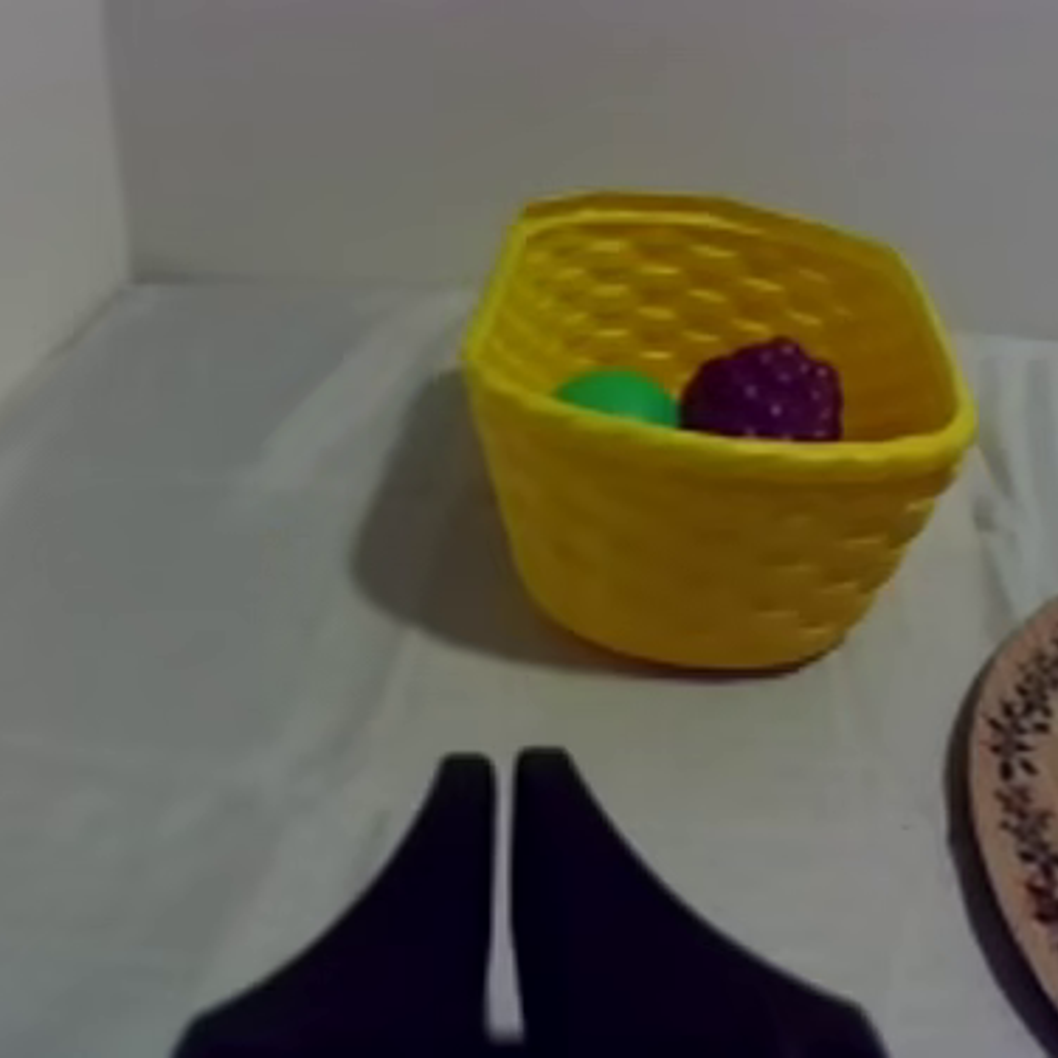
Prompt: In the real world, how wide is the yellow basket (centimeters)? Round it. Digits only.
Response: 17

